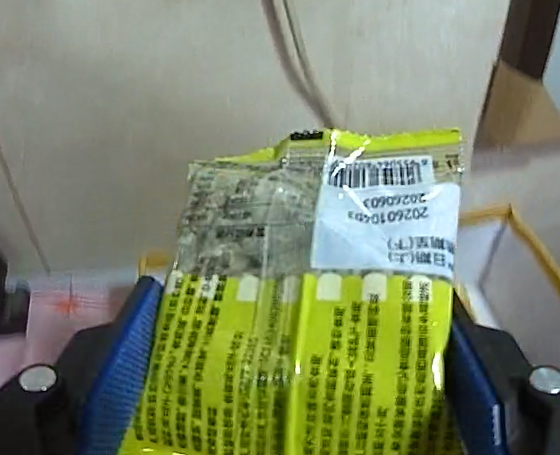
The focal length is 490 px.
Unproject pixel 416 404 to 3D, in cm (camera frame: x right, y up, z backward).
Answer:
(2.9, -3.9, -9.8)

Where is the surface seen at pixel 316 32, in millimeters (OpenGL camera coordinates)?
(29, 157, -377)

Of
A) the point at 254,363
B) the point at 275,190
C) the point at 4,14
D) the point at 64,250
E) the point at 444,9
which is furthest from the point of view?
the point at 64,250

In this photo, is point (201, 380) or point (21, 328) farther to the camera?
point (21, 328)

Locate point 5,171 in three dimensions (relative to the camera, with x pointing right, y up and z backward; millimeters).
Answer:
(-256, 45, -407)

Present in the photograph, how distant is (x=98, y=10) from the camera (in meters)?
0.327

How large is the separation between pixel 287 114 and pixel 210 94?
0.072 m

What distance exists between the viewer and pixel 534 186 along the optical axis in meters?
0.581

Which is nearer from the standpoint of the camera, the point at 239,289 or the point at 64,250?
the point at 239,289

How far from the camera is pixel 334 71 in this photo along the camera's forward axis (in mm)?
406

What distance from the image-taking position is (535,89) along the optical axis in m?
0.399

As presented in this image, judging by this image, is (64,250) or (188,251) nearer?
(188,251)

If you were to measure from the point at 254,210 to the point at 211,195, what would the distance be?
14 mm

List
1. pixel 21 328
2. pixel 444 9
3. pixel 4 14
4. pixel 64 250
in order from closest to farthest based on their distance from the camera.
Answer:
1. pixel 4 14
2. pixel 444 9
3. pixel 21 328
4. pixel 64 250

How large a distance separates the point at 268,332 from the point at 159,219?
0.394m

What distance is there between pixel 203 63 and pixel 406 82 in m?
0.186

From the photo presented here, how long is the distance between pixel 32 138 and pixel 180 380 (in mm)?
360

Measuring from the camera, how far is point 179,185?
0.459 m

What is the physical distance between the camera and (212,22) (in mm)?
354

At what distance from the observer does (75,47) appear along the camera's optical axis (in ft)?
1.126

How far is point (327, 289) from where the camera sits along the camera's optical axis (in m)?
0.112

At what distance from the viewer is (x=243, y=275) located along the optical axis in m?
0.118

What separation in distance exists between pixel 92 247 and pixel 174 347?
1.366ft
